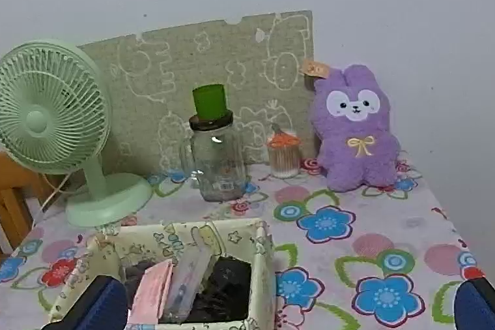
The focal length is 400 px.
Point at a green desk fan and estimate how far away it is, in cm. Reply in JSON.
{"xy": [49, 109], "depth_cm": 49.3}
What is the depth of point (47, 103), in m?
0.49
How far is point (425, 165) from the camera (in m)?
0.81
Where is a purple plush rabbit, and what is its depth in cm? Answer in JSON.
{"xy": [349, 109], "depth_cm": 65.3}
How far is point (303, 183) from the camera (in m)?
0.69
